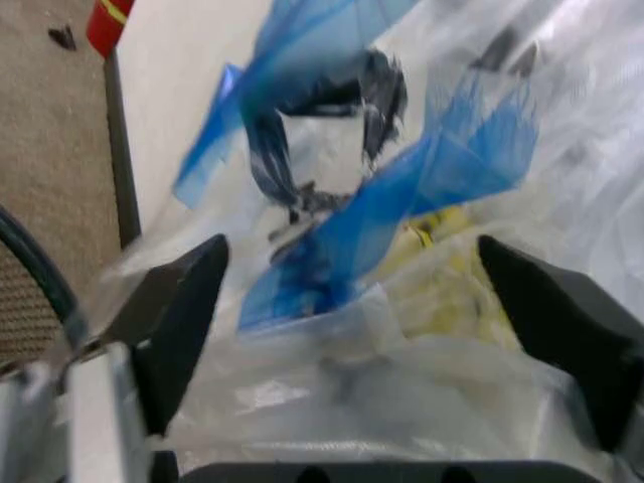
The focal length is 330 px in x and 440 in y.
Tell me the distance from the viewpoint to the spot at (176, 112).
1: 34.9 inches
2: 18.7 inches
2

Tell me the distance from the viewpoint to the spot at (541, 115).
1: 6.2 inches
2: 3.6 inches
1

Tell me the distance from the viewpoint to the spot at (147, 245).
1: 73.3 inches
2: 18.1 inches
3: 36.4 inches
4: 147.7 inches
2

